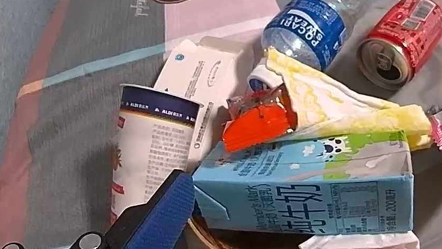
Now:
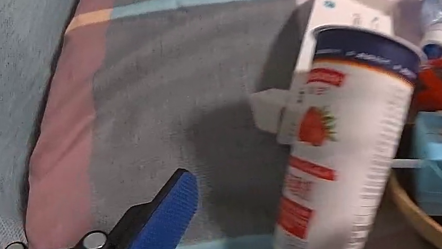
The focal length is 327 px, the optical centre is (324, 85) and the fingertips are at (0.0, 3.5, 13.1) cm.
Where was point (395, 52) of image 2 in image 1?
[156, 98]
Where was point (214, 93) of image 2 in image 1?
[101, 138]
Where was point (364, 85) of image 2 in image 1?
[135, 126]
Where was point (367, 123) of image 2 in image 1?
[139, 153]
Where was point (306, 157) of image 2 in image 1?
[113, 179]
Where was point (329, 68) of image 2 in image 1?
[120, 115]
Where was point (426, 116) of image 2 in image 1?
[219, 144]
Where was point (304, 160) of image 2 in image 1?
[112, 181]
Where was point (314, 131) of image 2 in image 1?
[115, 160]
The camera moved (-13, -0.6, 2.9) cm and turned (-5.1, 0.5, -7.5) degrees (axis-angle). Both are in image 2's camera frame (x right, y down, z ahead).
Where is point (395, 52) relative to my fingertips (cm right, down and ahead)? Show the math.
In image 1: (156, 98)
Lens distortion: too large to triangulate
Depth ~ 14.0 cm
Right of the camera = (x - centre x) * depth / focal length = (395 - 324) * 14.0 / 327 = 3.0 cm
Down from the camera = (y - centre y) * depth / focal length = (52 - 85) * 14.0 / 327 = -1.4 cm
Offset = (right, down, depth) - fingertips = (3.0, -1.4, 14.0) - (0.0, 3.5, 13.1) = (3.0, -4.9, 0.9) cm
If I closed now, would that point be between the fingertips? no
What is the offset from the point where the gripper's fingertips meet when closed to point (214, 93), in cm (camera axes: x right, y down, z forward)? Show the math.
In image 1: (101, 138)
Lens distortion: too large to triangulate
Depth ~ 20.8 cm
Right of the camera ~ -7.3 cm
Down from the camera ~ 0.5 cm
Offset = (right, down, depth) - fingertips = (-7.3, 0.5, 20.8) - (0.0, 3.5, 13.1) = (-7.3, -3.0, 7.7) cm
If I closed now, would that point be between the fingertips? no
